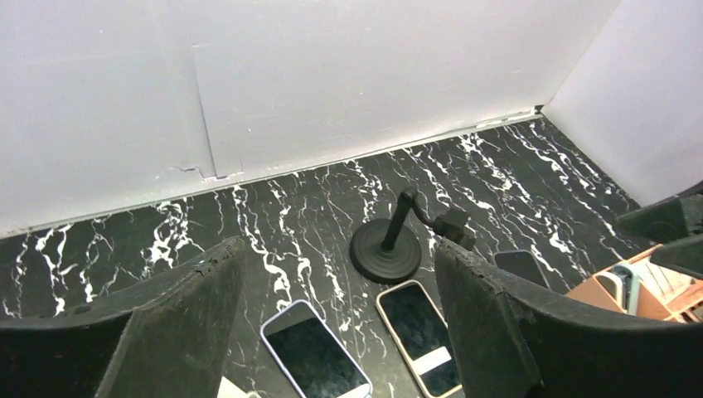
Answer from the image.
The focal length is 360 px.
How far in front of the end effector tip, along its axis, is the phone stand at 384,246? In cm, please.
21.5 cm
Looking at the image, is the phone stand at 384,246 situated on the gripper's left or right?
right
